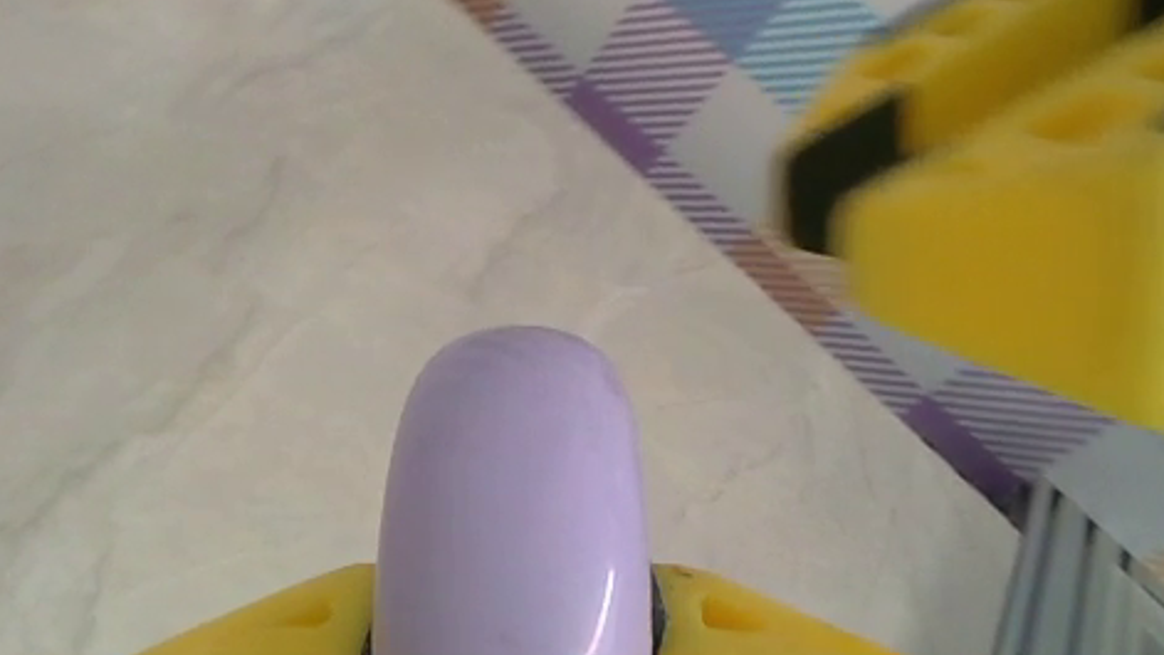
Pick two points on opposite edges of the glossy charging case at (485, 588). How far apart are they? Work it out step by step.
Actual size ≈ 1.9 cm
Edge pixels: (374, 588), (651, 588)
Apparent size = 651 − 374 = 277 px
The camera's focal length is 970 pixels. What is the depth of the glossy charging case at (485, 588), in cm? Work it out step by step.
Depth = focal length × actual size ÷ apparent size = 970 × 1.9 ÷ 277 = 6.7 cm
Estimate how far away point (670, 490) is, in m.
0.50
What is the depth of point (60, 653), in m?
0.32
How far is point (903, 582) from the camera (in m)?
0.54
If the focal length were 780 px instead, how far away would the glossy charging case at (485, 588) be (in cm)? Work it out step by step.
Depth = focal length × actual size ÷ apparent size = 780 × 1.9 ÷ 277 = 5.4 cm
